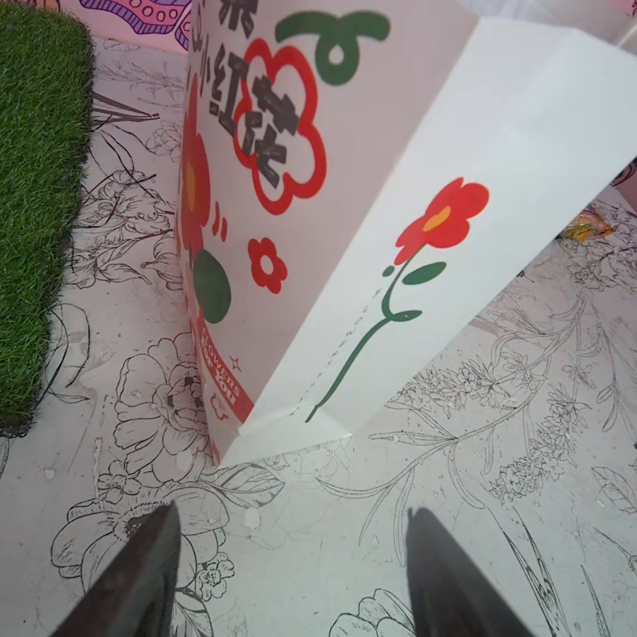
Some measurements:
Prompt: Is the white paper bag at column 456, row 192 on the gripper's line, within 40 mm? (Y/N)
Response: N.

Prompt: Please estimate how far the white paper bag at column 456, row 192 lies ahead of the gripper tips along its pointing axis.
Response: Roughly 6.6 cm ahead of the tips.

